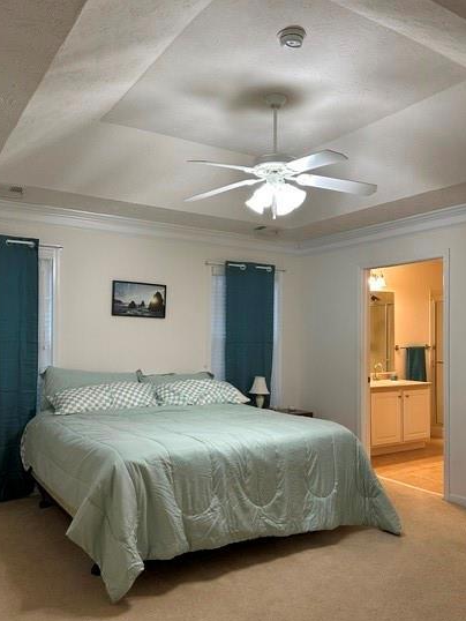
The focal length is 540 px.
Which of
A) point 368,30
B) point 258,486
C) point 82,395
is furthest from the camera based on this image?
point 82,395

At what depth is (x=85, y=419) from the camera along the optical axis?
384cm

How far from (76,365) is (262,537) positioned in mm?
2326

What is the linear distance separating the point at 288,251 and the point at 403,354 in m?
2.37

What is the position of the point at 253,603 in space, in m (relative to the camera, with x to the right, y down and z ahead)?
(0.10, 1.43, 2.60)

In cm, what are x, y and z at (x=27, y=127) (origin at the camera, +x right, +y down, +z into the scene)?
(-119, -106, 324)

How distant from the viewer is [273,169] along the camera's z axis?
10.0 feet

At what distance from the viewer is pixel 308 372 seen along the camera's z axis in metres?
5.93

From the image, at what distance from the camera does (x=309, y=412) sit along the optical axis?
220 inches

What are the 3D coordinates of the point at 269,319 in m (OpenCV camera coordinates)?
(0.38, 0.09, 5.68)

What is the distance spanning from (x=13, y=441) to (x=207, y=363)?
1893mm

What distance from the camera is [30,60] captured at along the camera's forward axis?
2187 mm

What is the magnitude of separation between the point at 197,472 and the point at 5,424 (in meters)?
2.08

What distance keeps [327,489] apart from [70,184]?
2.82 meters

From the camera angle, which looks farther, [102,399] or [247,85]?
[102,399]

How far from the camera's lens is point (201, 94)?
3.29 metres

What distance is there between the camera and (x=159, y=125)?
3.77m

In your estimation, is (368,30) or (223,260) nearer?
(368,30)

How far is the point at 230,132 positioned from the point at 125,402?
217cm

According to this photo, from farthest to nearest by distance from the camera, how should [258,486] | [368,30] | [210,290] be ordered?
1. [210,290]
2. [258,486]
3. [368,30]

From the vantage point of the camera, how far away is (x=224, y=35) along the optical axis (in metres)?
2.66

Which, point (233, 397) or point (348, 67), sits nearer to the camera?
point (348, 67)

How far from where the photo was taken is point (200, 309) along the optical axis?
5.38 meters
